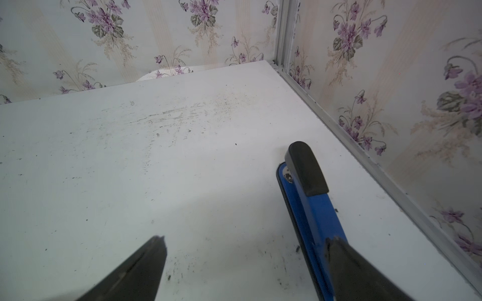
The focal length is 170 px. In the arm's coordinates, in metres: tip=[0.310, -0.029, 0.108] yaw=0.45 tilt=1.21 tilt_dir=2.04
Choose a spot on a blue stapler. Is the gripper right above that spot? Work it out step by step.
Blue stapler: pixel (307, 208)
Where the gripper would land: (245, 277)
Error right in the image ≈ 0.067 m
Error up in the image ≈ 0.053 m
Image right, in the arm's axes = (cos(yaw), sin(yaw)) = (cos(0.45), sin(0.45)) = (0.900, 0.435)
Image up, in the arm's axes = (-sin(yaw), cos(yaw)) = (-0.435, 0.900)
Move = error right × image right + error up × image up = 0.067 × (0.900, 0.435) + 0.053 × (-0.435, 0.900) = (0.037, 0.077) m
Target = tip + move = (0.310, -0.029) + (0.037, 0.077) = (0.347, 0.048) m
Length of the move = √(0.037² + 0.077²) = 0.085 m
Lined up (within 0.02 m)? 0.085 ≥ 0.02, so no
